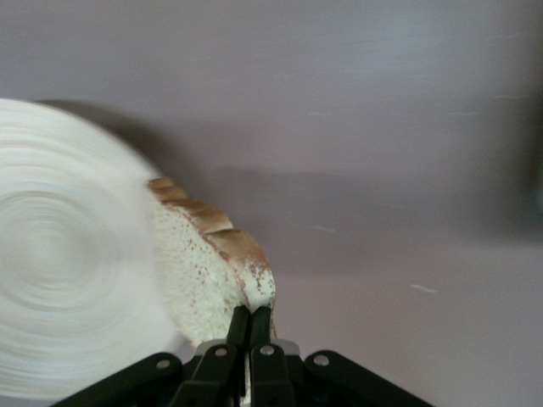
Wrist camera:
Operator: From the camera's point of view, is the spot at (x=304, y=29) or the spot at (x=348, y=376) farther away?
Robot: the spot at (x=304, y=29)
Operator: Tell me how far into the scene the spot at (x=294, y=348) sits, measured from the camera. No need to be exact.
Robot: 13cm
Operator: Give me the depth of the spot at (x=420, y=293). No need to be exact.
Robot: 38cm
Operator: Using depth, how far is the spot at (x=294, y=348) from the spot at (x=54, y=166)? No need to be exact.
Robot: 27cm
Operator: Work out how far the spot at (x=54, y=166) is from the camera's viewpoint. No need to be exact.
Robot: 28cm
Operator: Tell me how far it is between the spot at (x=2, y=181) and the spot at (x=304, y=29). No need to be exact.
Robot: 30cm
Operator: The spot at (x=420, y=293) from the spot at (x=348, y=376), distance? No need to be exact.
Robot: 32cm
